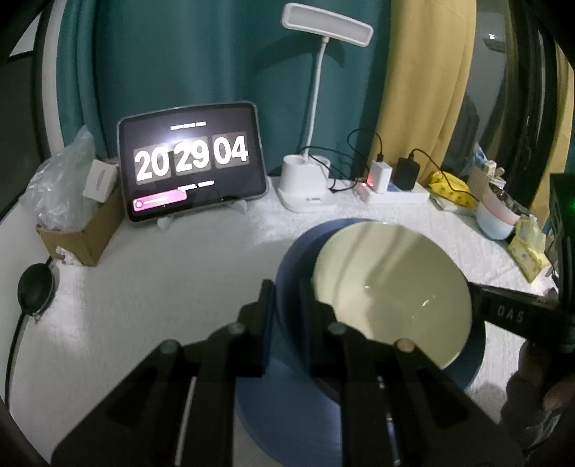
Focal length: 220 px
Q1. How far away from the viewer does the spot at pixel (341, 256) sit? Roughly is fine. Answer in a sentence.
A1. The spot at pixel (341, 256) appears at a camera distance of 16 cm.

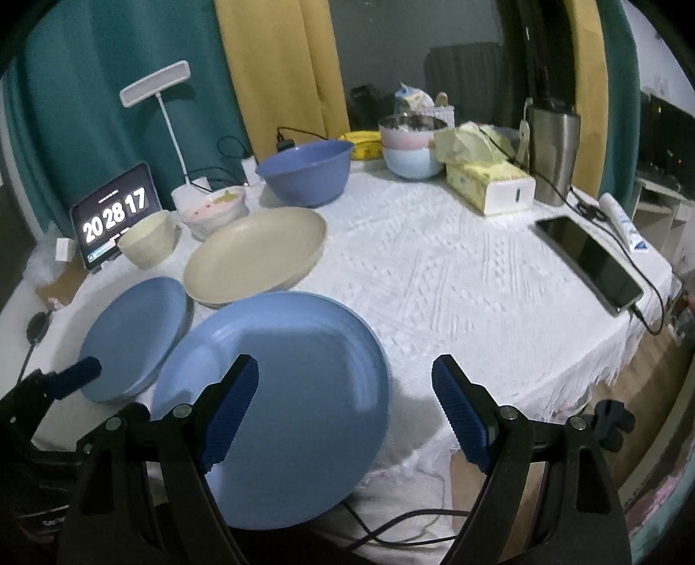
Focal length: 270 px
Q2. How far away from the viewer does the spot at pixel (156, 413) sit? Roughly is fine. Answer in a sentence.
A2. The spot at pixel (156, 413) appears at a camera distance of 16 cm.

